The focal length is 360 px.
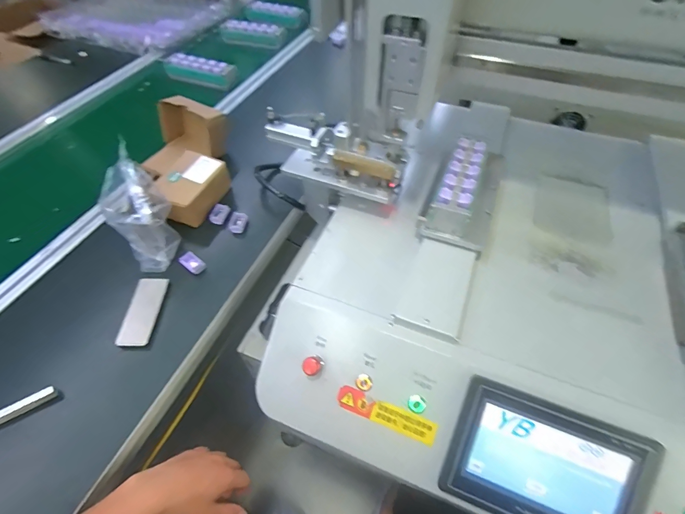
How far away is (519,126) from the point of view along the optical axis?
2.459ft

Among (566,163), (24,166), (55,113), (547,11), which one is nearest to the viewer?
(547,11)

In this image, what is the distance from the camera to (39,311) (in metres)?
0.560

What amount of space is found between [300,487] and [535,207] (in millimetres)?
1003

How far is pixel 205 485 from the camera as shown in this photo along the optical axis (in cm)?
41.6

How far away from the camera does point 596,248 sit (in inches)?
21.11

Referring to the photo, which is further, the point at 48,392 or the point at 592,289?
the point at 592,289

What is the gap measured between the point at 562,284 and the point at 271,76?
0.892m

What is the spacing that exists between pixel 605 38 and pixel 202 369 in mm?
695

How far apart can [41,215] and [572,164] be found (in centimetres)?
112.5

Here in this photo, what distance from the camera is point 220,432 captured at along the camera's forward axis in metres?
1.080

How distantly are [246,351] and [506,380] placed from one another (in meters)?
0.402

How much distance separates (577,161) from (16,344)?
1.006 metres

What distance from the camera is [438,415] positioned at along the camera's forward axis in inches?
17.50

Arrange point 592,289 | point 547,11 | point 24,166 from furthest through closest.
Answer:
point 24,166, point 592,289, point 547,11

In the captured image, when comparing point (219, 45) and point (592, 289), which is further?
point (219, 45)

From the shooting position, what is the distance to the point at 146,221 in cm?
50.4

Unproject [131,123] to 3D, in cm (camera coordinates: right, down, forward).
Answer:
(-53.4, -33.8, 90.7)

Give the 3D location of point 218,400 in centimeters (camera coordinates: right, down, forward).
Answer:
(-37.2, 43.1, 107.8)

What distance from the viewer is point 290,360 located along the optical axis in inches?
19.22

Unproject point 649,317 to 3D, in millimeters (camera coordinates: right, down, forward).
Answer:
(401, 78, 468)

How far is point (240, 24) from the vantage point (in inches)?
42.54

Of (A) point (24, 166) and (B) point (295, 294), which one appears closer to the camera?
(B) point (295, 294)
